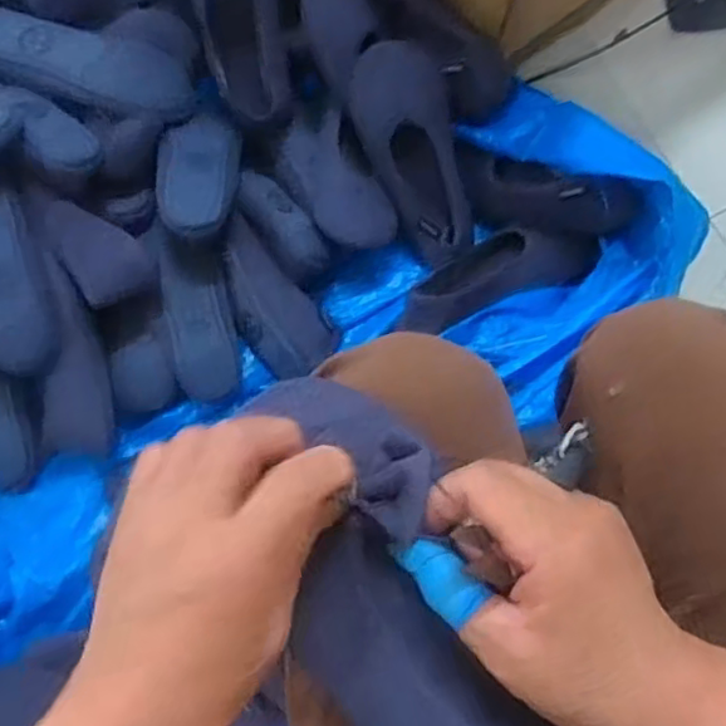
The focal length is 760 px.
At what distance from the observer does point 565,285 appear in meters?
0.871

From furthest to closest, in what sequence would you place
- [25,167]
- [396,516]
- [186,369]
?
[186,369] → [25,167] → [396,516]

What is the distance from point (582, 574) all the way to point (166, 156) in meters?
0.686

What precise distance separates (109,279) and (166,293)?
0.198 ft

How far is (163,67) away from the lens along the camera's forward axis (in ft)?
2.764

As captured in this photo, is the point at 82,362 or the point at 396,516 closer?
the point at 396,516

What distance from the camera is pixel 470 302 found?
0.883 metres

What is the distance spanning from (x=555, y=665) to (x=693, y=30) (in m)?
0.954

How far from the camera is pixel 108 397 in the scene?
822mm

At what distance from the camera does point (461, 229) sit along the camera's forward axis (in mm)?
878

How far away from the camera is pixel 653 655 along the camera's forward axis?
0.946ft

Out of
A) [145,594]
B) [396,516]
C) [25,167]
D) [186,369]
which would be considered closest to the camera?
[145,594]

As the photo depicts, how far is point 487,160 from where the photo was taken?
876mm

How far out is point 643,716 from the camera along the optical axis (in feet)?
0.924

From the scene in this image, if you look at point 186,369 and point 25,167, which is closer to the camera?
point 25,167

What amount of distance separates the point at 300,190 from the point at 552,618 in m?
0.684

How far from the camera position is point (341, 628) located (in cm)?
31.6

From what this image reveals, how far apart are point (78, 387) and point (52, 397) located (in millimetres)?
29

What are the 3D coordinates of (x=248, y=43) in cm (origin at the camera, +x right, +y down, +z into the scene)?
(-12.5, -34.9, 81.7)

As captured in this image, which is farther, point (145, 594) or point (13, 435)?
point (13, 435)

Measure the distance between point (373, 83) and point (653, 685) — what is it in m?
0.676

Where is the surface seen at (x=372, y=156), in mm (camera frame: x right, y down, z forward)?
(11, -236, 861)

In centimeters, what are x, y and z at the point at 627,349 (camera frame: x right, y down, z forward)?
(14.2, -0.7, 41.5)
